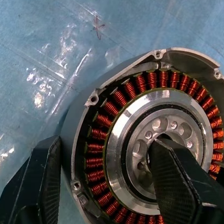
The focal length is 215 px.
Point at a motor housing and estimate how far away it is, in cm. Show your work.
Location: (136, 149)
Edges: (84, 218), (219, 70)
Apparent size = sqrt((219 - 84)**2 + (218 - 70)**2) = 200 px
True size ~ 9.8 cm
Distance from the camera = focal length * true size / apparent size = 215 * 9.8 / 200 = 10.5 cm
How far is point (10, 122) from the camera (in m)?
0.108
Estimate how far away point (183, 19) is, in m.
0.139
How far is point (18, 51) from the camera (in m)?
0.109
